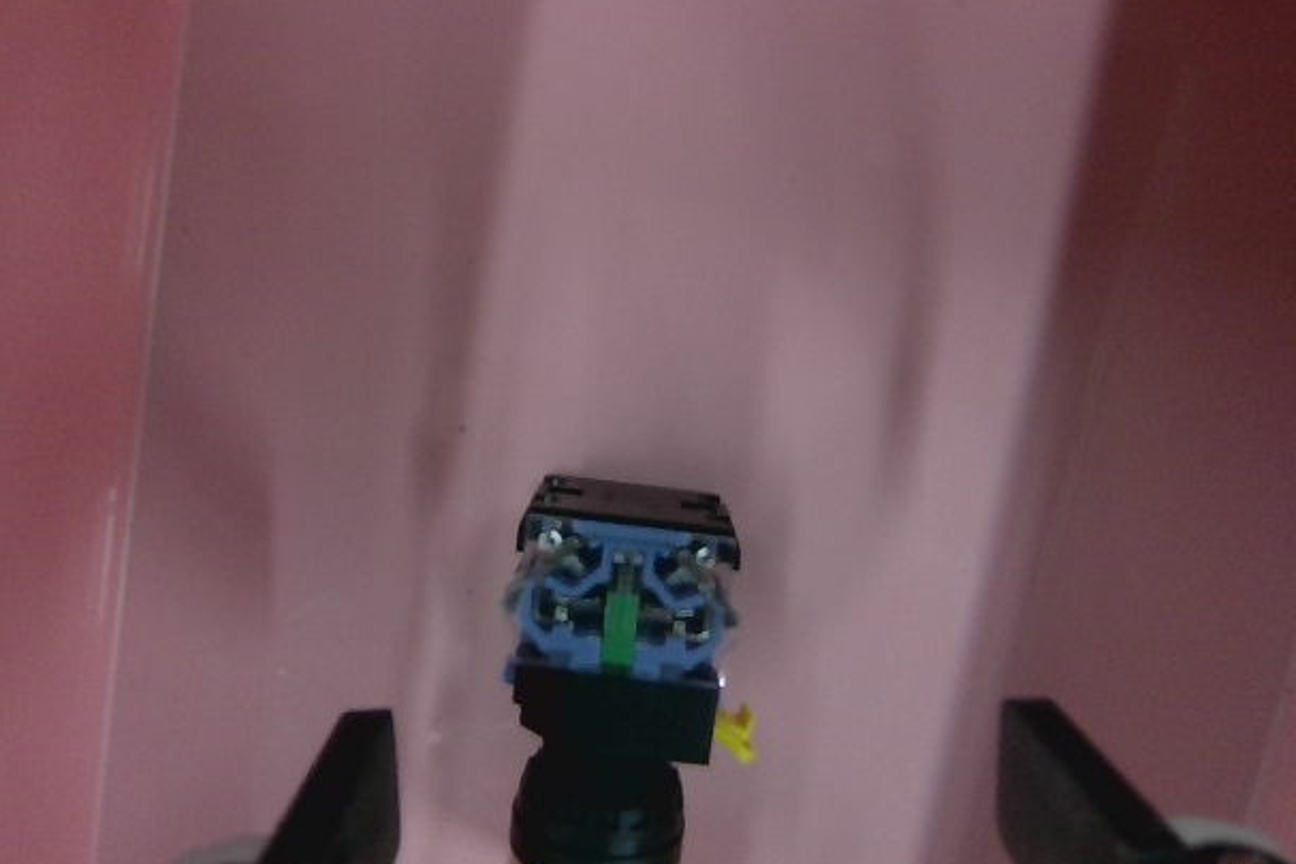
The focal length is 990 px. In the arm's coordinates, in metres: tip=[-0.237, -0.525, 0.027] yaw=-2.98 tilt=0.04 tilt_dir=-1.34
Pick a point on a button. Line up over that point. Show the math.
Button: pixel (620, 634)
Spot straight below the gripper: (690, 727)
Error right in the image ≈ -0.011 m
Error up in the image ≈ 0.018 m
Image right, in the arm's axes = (cos(yaw), sin(yaw)) = (cos(-2.98), sin(-2.98)) = (-0.987, -0.161)
Image up, in the arm's axes = (-sin(yaw), cos(yaw)) = (0.161, -0.987)
Move = error right · image right + error up · image up = -0.011 · (-0.987, -0.161) + 0.018 · (0.161, -0.987) = (0.014, -0.016) m
New position = tip + move = (-0.237, -0.525) + (0.014, -0.016) = (-0.223, -0.541) m
Distance to move = √(0.014² + (-0.016)²) = 0.021 m
Lined up before moving (within 0.02 m)? 0.021 ≥ 0.02, so no
